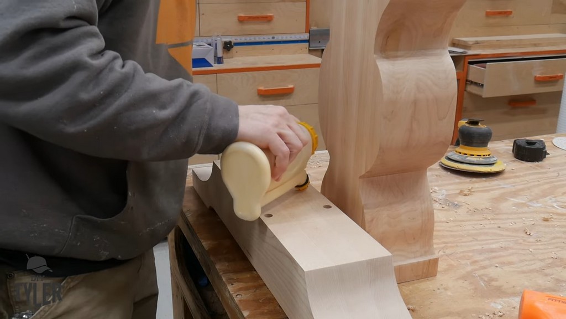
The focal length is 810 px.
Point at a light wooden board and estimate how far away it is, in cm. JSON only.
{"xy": [310, 255], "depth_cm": 151.7}
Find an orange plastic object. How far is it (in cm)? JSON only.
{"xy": [255, 17], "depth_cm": 303.3}
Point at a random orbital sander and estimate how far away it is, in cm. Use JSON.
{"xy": [473, 150], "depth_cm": 199.4}
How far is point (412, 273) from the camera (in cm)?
163.9
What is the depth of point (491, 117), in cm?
331.5
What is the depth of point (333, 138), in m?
1.68
